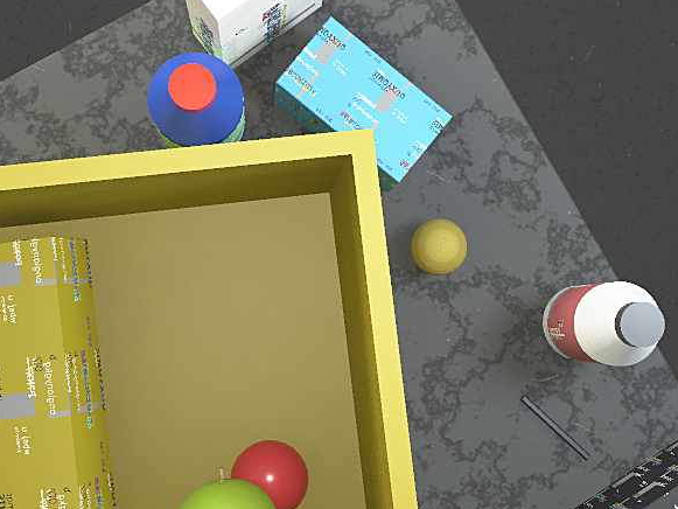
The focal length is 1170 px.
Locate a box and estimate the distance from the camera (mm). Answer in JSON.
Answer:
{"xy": [360, 99], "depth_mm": 825}

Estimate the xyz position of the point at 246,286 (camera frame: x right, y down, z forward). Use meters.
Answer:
(-0.069, 0.024, 0.887)

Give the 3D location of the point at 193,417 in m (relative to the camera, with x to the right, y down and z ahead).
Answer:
(-0.109, 0.121, 0.880)

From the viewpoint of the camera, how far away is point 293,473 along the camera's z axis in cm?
83.3

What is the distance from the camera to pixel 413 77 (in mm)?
907

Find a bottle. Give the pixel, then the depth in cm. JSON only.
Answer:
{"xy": [603, 323], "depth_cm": 78.0}

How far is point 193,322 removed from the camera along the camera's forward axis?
0.883 metres

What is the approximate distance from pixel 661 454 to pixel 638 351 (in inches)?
5.91

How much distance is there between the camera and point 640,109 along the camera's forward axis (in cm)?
187.4

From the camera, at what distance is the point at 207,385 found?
88.1 cm

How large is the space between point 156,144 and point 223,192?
0.366ft

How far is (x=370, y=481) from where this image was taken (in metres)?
0.815

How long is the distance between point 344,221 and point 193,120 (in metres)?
0.120

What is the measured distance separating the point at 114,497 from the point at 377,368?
26.3 cm

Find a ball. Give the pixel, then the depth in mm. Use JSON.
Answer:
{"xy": [274, 473], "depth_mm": 827}

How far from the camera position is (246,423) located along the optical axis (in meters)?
0.882

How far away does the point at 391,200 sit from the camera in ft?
2.956
